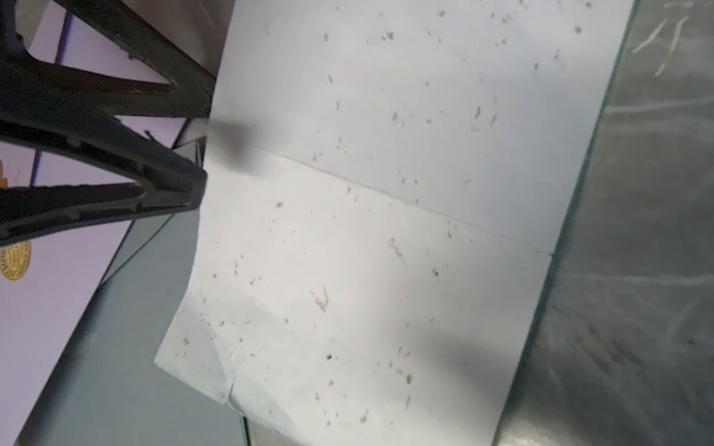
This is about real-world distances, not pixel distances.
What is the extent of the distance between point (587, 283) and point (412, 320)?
0.053 meters

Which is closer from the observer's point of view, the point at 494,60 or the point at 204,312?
the point at 494,60

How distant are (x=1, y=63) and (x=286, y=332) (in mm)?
100

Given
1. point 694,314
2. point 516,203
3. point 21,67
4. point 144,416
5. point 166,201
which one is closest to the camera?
point 694,314

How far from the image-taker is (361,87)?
14.0 cm

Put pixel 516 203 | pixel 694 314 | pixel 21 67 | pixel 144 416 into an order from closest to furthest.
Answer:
1. pixel 694 314
2. pixel 516 203
3. pixel 21 67
4. pixel 144 416

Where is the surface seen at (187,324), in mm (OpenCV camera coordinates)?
(-65, 38, 188)

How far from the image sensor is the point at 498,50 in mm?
115

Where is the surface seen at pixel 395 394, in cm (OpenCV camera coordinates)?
(1.3, 5.0, 13.6)

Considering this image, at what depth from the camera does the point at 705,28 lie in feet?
0.286

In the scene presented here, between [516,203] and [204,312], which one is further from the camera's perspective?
[204,312]

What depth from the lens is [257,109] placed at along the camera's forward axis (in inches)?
6.51

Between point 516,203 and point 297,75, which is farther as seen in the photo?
point 297,75

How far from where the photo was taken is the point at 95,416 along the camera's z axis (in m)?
0.225

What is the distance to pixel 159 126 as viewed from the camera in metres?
0.192

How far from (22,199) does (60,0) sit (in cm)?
5.9

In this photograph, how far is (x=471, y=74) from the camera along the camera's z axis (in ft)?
0.393

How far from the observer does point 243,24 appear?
0.169 metres

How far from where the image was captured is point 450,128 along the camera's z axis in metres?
0.123

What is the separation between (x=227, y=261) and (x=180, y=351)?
1.71 inches

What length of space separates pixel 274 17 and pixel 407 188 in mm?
77

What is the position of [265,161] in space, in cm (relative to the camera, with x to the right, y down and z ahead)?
(-3.1, -2.1, 16.4)

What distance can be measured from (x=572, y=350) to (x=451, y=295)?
1.42 inches
